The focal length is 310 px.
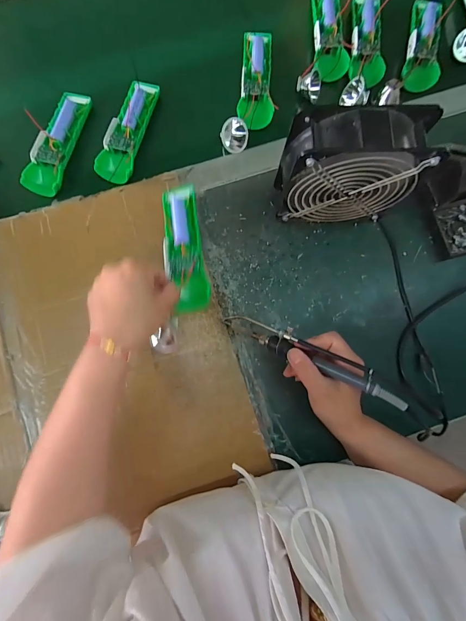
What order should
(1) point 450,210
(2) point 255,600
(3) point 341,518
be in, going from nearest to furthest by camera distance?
(2) point 255,600, (3) point 341,518, (1) point 450,210

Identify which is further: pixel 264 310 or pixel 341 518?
pixel 264 310

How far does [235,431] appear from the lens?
1.245 ft

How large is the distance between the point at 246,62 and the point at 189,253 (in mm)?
298

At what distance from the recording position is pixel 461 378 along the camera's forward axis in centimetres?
65.4

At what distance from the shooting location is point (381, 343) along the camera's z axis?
411 mm

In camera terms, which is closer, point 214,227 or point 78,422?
point 78,422

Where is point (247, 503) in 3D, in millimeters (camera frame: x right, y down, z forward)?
(13, 173, 288)

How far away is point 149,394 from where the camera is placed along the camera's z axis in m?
0.38

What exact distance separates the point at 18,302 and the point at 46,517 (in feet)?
0.86

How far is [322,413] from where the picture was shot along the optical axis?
34.2cm

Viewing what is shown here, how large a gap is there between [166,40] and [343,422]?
0.82m

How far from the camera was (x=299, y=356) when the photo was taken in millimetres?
336

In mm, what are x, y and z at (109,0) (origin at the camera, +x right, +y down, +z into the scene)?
(-255, -638, 621)

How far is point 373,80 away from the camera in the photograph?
43.3 cm

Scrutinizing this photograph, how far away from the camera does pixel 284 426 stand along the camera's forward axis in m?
0.39

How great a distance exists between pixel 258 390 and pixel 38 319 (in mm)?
292

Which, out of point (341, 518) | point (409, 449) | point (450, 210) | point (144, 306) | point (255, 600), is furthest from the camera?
point (450, 210)

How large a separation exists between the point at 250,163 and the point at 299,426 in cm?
35.5

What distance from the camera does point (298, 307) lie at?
418 millimetres

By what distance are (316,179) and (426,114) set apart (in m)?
0.11

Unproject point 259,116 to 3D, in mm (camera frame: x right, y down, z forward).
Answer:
(36, -267, 427)

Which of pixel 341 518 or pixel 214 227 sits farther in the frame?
pixel 214 227
